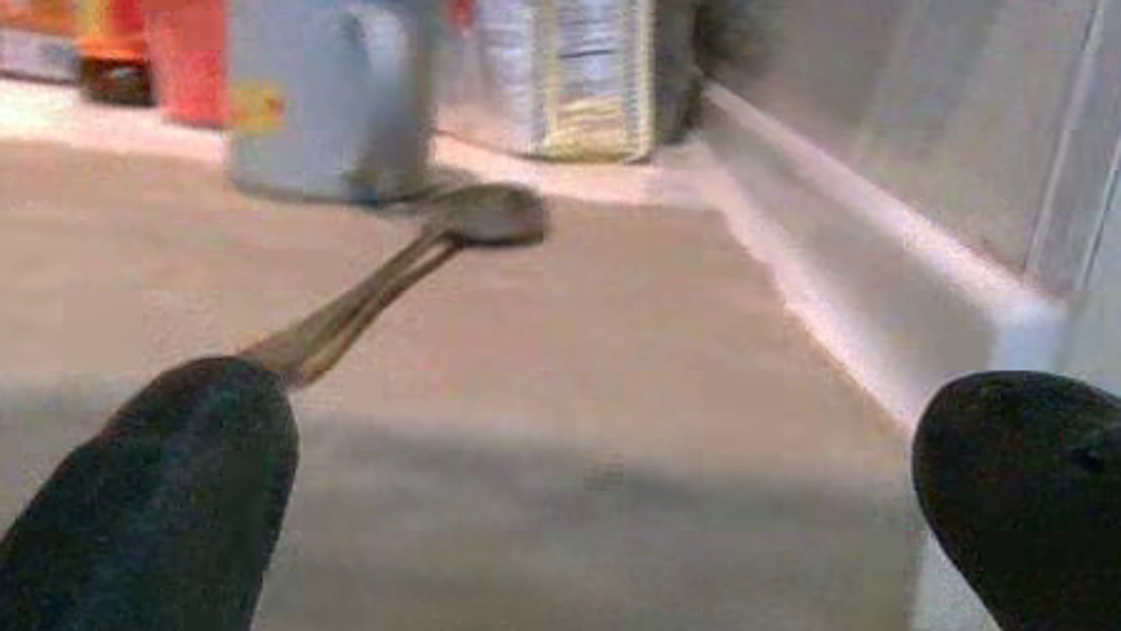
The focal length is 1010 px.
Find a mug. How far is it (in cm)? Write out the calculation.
Position in the image: (329, 43)
Endpoints: (229, 73), (431, 92)
Size in pixels = √((431 − 229)² + (92 − 73)²) = 203 px
Physical size ≈ 7.2 cm
Depth = focal length × physical size ÷ size in pixels = 1010 × 7.2 ÷ 203 = 35.8 cm
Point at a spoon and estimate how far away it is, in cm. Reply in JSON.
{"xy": [479, 216], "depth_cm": 34.9}
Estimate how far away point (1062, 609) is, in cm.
8.0
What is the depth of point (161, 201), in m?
0.35
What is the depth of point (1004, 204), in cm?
20.7
